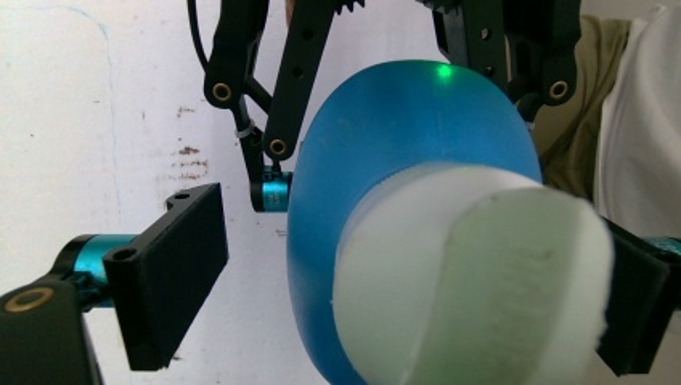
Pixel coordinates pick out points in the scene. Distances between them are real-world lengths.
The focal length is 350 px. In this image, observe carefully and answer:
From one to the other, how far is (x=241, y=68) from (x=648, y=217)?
419 millimetres

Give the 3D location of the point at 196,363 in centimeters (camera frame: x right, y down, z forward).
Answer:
(-12.4, 15.0, 30.0)

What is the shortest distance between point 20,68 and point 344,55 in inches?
10.39

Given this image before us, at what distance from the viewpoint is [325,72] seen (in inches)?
11.31

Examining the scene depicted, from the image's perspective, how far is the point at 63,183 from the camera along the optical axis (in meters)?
0.288

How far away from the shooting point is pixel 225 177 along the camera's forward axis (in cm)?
29.1

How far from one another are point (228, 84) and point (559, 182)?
0.440 metres

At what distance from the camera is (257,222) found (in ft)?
0.964

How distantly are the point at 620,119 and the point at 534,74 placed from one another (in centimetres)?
34.8

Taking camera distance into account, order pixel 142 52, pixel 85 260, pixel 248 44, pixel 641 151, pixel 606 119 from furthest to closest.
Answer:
pixel 606 119
pixel 641 151
pixel 142 52
pixel 248 44
pixel 85 260

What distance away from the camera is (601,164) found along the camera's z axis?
37.1 centimetres

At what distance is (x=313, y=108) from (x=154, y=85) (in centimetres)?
13.2

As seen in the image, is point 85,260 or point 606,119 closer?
point 85,260

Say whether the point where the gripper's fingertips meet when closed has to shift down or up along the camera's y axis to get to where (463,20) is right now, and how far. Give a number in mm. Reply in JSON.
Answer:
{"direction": "up", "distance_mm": 55}

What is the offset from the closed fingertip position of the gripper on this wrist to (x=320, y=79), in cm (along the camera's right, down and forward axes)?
(-2.6, -9.9, 17.5)

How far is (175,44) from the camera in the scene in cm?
28.3

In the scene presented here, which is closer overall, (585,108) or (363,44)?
(363,44)

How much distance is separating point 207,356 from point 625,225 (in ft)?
1.439

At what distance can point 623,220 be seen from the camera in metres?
0.367

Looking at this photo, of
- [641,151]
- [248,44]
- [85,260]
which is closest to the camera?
[85,260]

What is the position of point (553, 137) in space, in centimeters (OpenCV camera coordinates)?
(26.1, -6.6, 42.0)

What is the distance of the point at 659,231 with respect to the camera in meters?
0.339

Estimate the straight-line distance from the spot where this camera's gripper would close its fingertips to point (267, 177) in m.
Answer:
0.041

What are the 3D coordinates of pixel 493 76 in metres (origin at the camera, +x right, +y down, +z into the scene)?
(0.046, -0.034, 0.102)

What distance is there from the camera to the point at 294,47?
0.100 metres

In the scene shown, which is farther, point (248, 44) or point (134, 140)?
point (134, 140)

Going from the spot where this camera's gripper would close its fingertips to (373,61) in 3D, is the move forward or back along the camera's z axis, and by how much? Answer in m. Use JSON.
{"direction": "forward", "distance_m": 0.176}
